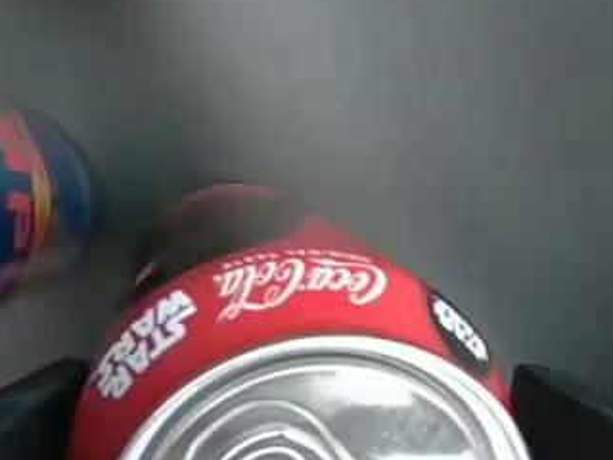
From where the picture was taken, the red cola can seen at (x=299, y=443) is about 3 inches away.
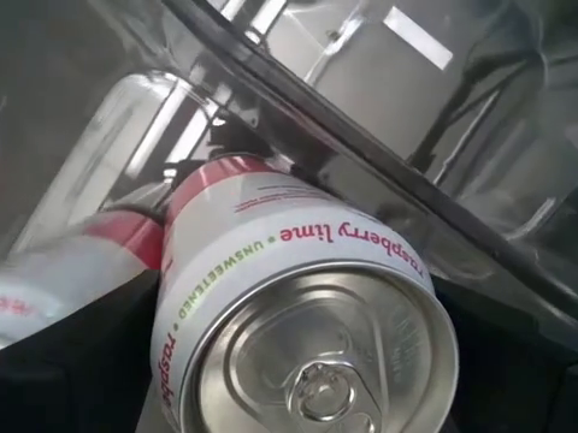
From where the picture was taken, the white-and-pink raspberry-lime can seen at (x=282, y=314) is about 3 inches away.
